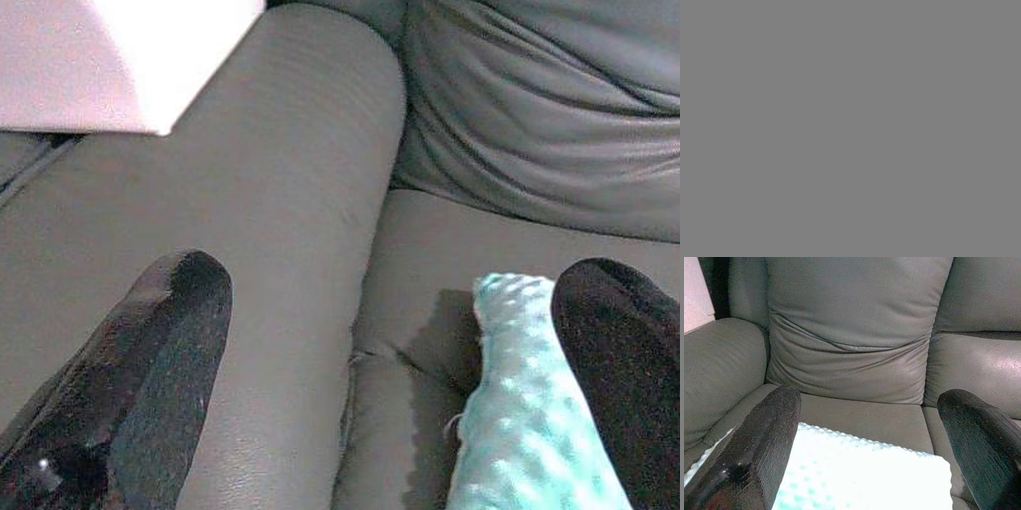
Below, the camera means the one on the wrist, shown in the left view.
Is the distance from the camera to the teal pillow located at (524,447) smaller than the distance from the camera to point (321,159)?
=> yes
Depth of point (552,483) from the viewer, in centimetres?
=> approx. 27.4 centimetres
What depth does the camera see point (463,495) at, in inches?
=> approx. 11.6 inches
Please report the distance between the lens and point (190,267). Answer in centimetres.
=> approx. 9.5 centimetres
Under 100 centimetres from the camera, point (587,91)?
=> yes
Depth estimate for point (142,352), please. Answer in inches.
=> approx. 2.7 inches
